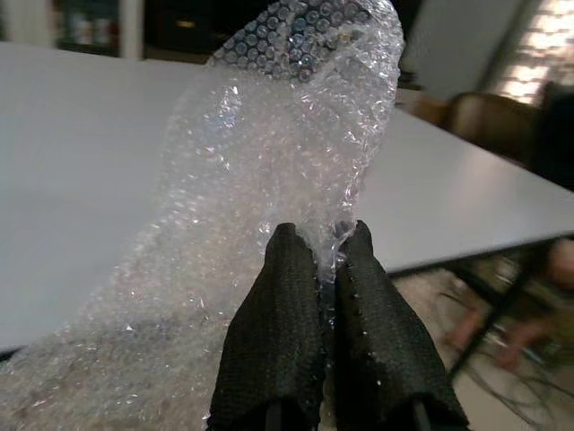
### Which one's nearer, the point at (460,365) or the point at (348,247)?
point at (348,247)

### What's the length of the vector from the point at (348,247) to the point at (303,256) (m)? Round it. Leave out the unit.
0.01

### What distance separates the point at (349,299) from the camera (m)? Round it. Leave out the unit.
0.06

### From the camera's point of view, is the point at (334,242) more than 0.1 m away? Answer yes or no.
No

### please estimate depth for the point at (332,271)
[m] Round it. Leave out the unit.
0.07

